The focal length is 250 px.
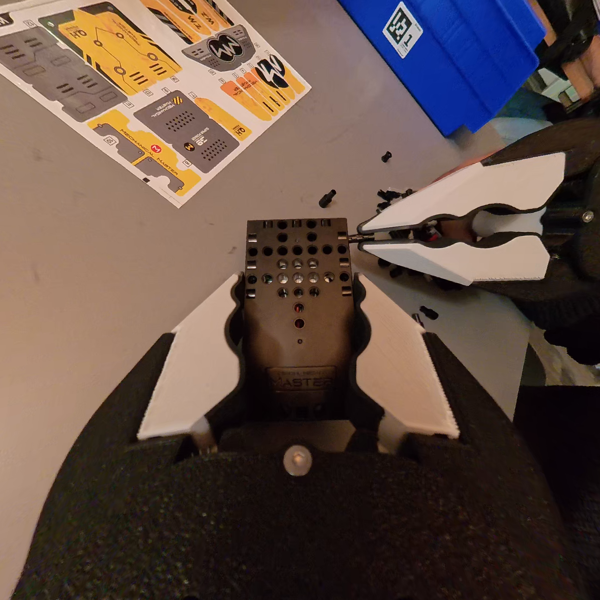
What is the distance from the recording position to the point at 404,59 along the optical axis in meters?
0.316

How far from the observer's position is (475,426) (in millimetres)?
62

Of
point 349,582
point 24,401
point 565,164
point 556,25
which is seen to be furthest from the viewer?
point 556,25

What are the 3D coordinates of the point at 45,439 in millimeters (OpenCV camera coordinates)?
(-99, 54, 98)

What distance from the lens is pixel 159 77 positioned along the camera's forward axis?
0.166 metres

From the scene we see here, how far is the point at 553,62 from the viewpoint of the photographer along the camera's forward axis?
1024 millimetres

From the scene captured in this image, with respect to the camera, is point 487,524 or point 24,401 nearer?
point 487,524

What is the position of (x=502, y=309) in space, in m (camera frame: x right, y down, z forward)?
(0.241, 0.011, 0.299)

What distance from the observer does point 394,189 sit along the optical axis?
25.5 cm

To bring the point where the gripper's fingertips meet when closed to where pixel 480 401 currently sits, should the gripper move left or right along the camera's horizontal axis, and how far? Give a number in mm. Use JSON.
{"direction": "right", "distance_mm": 49}

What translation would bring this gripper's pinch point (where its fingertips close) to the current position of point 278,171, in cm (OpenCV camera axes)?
(-1.6, -8.4, 4.0)

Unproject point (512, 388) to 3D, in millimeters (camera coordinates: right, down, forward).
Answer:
(218, 91, 258)

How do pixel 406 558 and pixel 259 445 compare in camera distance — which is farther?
pixel 259 445

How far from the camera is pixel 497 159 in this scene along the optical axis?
0.123 meters

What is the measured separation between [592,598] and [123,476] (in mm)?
277

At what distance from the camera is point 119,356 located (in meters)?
0.116

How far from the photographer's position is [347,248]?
0.136 meters

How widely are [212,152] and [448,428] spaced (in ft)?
0.637

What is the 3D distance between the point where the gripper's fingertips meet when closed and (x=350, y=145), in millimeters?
172

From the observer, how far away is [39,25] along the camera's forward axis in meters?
0.139

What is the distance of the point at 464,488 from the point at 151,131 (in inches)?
8.41

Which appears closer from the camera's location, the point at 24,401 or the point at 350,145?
the point at 24,401

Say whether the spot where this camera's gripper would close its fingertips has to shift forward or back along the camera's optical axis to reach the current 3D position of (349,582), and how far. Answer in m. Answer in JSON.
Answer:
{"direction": "back", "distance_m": 0.115}

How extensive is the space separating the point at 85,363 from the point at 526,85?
293.4 centimetres

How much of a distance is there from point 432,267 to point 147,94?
0.667 feet

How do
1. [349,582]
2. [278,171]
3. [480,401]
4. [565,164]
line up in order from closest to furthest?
1. [349,582]
2. [480,401]
3. [565,164]
4. [278,171]

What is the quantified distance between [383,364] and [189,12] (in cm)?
28.9
